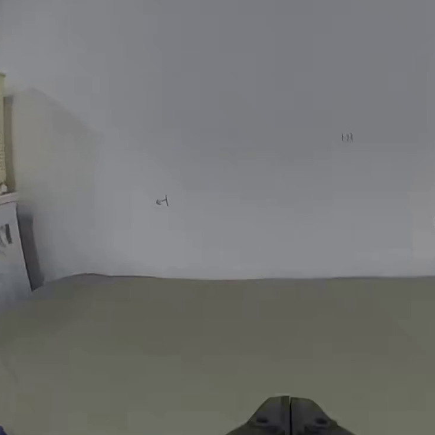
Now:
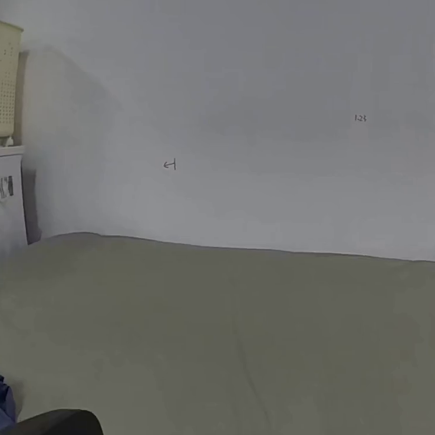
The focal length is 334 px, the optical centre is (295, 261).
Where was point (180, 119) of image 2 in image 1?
[168, 155]
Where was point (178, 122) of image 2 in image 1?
[167, 158]
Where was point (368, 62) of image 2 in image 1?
[350, 79]
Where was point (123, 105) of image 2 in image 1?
[111, 144]
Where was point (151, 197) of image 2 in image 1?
[147, 234]
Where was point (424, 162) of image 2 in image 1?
[416, 176]
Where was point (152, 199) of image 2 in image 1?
[149, 236]
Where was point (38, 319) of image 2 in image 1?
[46, 374]
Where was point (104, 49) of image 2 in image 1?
[86, 89]
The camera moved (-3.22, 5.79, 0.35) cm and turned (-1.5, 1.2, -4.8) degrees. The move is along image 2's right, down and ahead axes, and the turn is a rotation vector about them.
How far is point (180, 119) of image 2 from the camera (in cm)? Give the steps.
In image 1: (168, 155)
Lens distortion: too large to triangulate
Depth by eye ≈ 104.6 cm
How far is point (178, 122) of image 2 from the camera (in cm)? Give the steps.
In image 1: (167, 158)
Lens distortion: too large to triangulate
Depth by eye ≈ 104.9 cm
